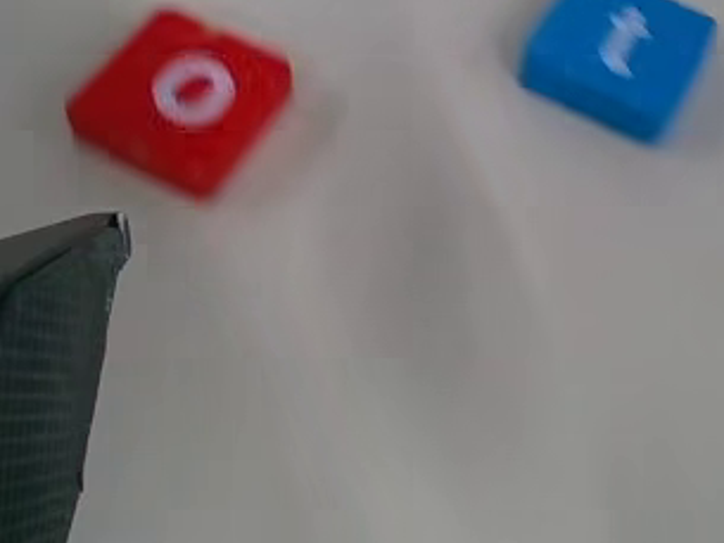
Input: please estimate depth for the point at (566, 492)
Output: approx. 15.4 cm
Input: please estimate depth for the point at (456, 404)
Output: approx. 16.3 cm
Input: please estimate depth for the point at (656, 67)
Output: approx. 19.0 cm
